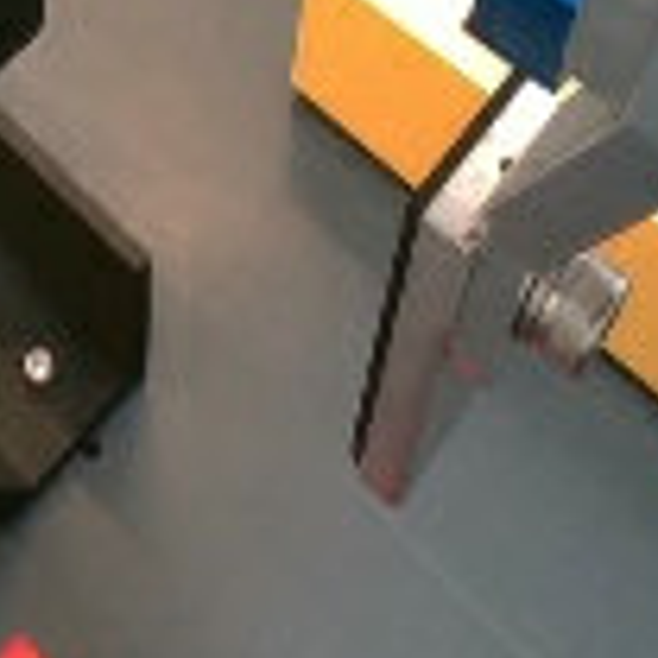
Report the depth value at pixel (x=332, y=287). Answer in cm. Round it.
Approximately 39 cm
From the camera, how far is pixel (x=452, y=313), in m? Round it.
Approximately 0.12 m
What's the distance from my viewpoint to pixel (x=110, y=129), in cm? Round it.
Approximately 41 cm
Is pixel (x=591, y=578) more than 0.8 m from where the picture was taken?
No
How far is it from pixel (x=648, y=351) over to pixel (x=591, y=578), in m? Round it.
Approximately 0.07 m
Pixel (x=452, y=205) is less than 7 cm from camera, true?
No
